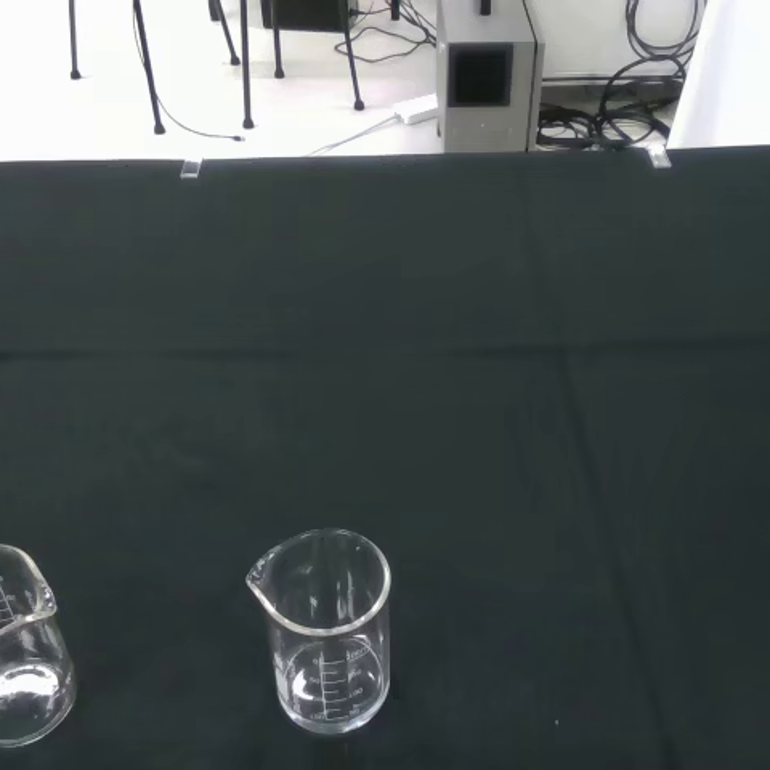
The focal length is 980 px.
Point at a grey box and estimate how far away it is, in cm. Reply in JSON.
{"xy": [486, 74], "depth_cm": 217.9}
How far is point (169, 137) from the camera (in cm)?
257.4
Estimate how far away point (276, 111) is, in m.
2.752
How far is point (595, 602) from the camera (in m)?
0.609
